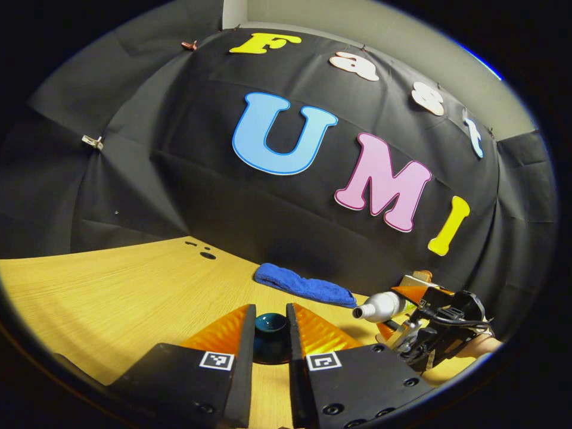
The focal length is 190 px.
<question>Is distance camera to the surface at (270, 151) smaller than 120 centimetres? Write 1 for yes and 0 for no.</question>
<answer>1</answer>
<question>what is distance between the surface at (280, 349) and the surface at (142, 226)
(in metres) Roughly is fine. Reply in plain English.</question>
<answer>In the real scene, the surface at (280, 349) and the surface at (142, 226) are separated by 0.71 metres, point to point.</answer>
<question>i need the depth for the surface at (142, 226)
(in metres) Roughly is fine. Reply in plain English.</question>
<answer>The camera sees the surface at (142, 226) at a depth of 0.56 metres.</answer>
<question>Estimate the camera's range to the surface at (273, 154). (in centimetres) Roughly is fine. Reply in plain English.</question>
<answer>From where the picture was taken, the surface at (273, 154) is about 60 centimetres away.</answer>
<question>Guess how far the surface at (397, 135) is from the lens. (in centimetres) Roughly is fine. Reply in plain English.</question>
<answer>Looking through the camera, the surface at (397, 135) is about 62 centimetres away.</answer>
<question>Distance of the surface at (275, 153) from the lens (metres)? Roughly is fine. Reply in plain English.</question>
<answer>The surface at (275, 153) has a depth from the camera of 0.60 metres.</answer>
